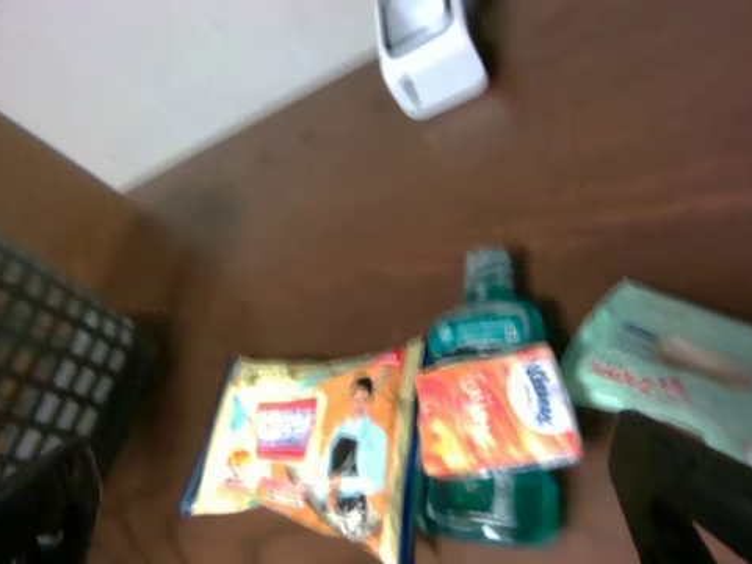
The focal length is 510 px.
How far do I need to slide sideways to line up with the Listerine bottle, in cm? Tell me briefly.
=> Close to 7.7 cm right.
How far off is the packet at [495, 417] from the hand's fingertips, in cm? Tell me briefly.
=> 17.0 cm, roughly.
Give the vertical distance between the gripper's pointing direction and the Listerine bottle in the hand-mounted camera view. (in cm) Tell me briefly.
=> Roughly 13.2 cm down.
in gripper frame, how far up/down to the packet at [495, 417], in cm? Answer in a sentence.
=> Shift 9.0 cm down.
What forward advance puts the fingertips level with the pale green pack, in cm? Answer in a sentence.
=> It's 12.5 cm.
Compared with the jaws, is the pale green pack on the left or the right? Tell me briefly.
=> The pale green pack? right.
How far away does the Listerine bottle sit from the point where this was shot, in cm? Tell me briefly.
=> Looks like 24.7 cm.
